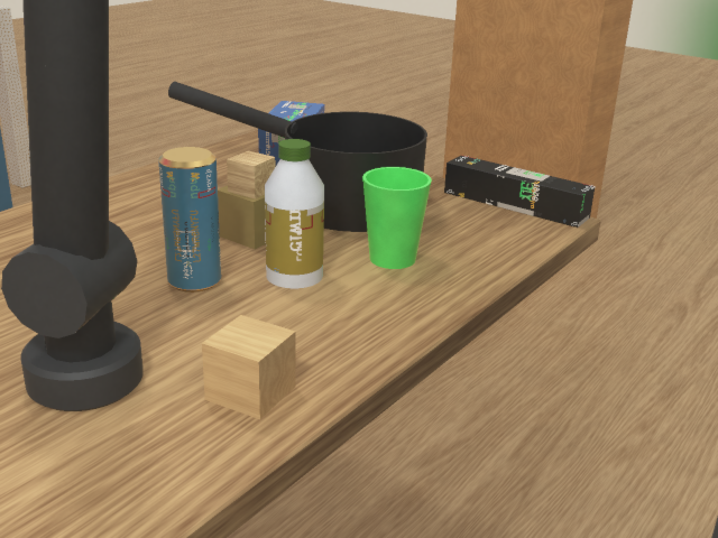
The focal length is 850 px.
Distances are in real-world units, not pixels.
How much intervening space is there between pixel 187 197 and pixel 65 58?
0.827 feet

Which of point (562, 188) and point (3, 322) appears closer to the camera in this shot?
point (3, 322)

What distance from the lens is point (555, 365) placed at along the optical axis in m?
1.898

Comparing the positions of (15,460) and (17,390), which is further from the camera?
(17,390)

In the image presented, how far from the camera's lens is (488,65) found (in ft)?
8.100

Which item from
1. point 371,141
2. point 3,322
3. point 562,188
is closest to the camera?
point 3,322

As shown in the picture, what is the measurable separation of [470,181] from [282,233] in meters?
0.339

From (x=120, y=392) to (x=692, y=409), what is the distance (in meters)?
1.421

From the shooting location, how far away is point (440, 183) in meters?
1.136

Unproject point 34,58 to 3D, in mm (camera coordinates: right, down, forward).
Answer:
(-210, -136, 549)

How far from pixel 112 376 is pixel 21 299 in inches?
3.46

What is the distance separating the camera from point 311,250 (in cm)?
83.7

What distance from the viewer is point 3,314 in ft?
2.571

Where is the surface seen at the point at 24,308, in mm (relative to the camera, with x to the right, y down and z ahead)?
(-246, 29, 625)

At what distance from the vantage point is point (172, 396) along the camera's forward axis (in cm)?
67.5

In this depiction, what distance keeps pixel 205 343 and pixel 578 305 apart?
165.4 cm

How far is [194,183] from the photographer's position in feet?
2.566

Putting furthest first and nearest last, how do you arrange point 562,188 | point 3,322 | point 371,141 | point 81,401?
point 371,141
point 562,188
point 3,322
point 81,401

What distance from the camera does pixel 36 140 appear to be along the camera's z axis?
0.576m

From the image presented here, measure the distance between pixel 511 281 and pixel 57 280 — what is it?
460mm

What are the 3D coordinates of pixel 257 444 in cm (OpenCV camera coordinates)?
(-7.4, 12.9, 62.4)

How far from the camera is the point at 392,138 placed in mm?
1085

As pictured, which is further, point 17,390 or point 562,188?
point 562,188
